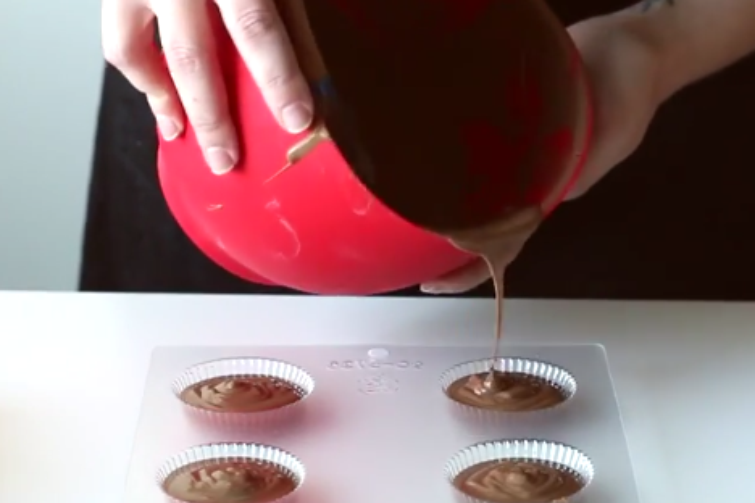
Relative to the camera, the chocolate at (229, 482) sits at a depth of 62.9 centimetres.
